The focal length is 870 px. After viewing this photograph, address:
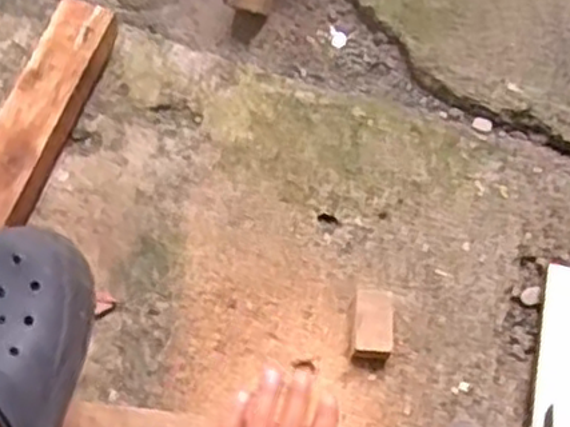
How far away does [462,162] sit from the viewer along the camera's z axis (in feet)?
3.056

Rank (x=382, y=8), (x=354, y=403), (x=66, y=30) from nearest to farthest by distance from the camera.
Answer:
(x=354, y=403) → (x=66, y=30) → (x=382, y=8)

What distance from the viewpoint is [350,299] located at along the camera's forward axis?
2.783 feet

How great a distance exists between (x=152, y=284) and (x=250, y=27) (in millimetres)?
354

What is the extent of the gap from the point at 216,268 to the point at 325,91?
250 millimetres

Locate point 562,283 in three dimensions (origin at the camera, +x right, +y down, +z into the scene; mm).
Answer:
(276, 70, 858)

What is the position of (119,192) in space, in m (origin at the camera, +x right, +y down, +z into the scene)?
(-0.168, -0.021, 0.887)

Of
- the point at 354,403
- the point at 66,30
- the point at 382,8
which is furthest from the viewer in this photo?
the point at 382,8

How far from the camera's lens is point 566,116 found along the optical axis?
3.191 feet

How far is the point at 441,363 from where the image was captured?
82.7cm

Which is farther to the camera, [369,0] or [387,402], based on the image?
[369,0]

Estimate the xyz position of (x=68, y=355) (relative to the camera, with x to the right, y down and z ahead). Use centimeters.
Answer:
(-15.3, 10.1, 61.3)

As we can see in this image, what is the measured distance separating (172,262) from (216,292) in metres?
0.055

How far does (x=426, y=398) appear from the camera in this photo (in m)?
0.810

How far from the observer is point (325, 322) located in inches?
32.97

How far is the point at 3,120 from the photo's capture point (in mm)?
874

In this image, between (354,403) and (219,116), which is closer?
(354,403)

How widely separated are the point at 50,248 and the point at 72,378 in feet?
0.310

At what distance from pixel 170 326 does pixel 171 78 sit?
0.288m

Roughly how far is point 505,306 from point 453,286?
0.056m

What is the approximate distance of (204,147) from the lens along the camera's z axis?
36.48 inches

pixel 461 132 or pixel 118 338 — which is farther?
pixel 461 132

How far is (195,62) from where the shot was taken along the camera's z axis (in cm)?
97.9
